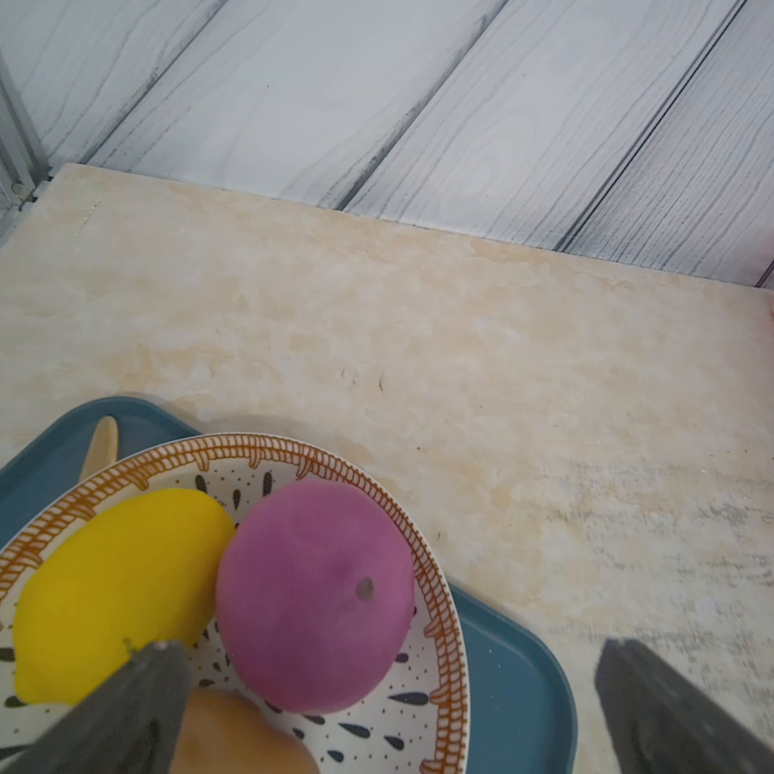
Would shifting the lemon @ [121, 584] a little to the left in the picture bring it closer to the purple fruit @ [315, 599] there?
=> no
Which direction, right or left, in the image should the purple fruit @ [315, 599] be carried to place it onto the lemon @ [121, 584]?
=> left
